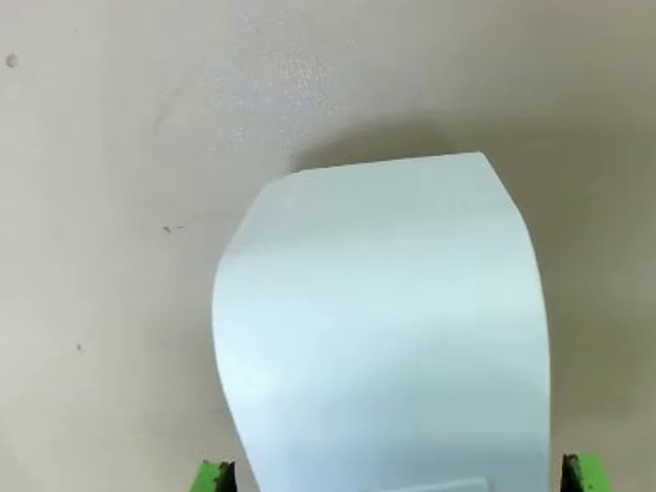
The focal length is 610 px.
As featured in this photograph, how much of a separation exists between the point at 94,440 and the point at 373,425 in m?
0.134

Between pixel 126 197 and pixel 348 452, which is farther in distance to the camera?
pixel 126 197

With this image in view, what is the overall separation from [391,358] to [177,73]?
0.276ft

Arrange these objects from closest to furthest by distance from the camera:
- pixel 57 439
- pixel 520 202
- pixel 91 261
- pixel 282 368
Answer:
pixel 282 368 < pixel 520 202 < pixel 91 261 < pixel 57 439

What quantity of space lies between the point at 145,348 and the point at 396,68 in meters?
0.102

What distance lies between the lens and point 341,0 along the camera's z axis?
4.69 inches

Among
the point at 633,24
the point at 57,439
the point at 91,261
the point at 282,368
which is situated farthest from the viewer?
the point at 57,439

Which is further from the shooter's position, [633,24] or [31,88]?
[31,88]

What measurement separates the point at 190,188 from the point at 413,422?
0.082 meters

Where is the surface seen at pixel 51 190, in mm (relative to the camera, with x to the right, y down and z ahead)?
(-73, -16, 152)

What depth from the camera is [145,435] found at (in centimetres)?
18.0

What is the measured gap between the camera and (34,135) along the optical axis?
0.146 meters

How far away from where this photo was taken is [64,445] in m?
0.192

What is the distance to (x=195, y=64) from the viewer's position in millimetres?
131

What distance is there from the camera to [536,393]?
0.086 m

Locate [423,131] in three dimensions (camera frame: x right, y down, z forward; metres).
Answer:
(0.020, -0.024, 0.126)

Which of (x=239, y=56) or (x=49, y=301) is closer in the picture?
(x=239, y=56)

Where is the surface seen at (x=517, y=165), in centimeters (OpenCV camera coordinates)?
(4.0, -1.7, 12.5)

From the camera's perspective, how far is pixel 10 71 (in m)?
0.140

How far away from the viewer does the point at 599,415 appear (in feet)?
0.473

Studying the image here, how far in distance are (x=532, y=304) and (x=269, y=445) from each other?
4.5 centimetres

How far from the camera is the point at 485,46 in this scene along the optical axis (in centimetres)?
11.7

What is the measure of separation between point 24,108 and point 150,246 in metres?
0.050
